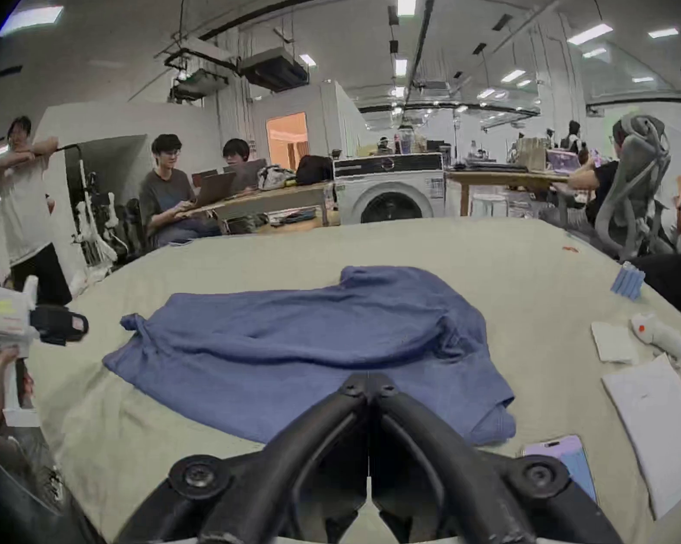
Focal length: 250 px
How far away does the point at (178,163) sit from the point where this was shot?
4299 millimetres

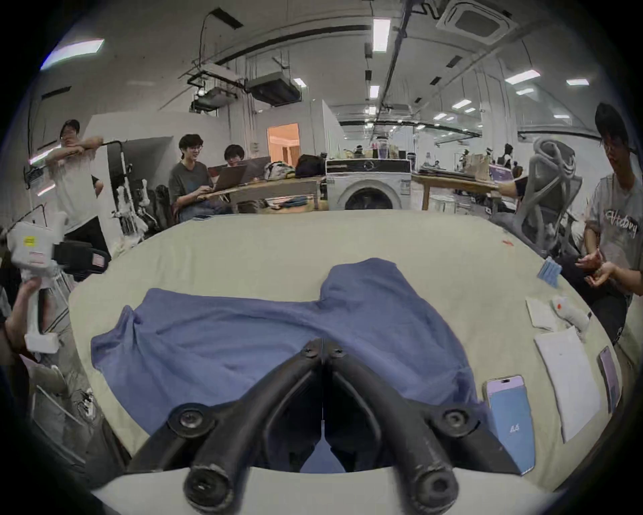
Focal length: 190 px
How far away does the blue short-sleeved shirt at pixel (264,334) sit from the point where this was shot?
264 millimetres

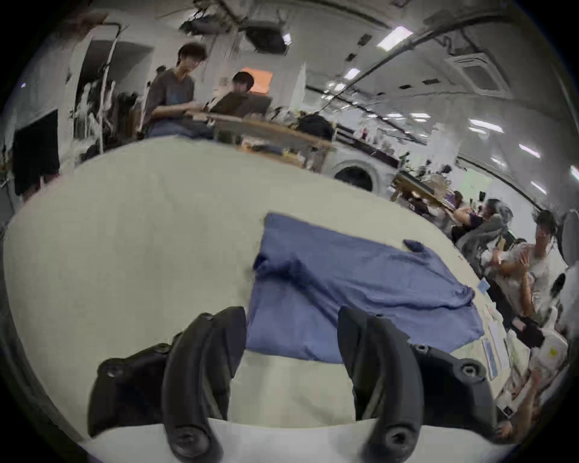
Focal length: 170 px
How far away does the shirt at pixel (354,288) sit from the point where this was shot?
257 millimetres

